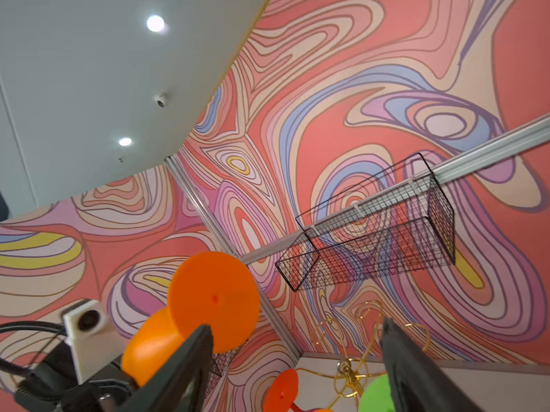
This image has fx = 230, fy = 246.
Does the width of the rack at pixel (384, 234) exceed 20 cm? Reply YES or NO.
YES
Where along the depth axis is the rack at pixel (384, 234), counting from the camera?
60.8 cm
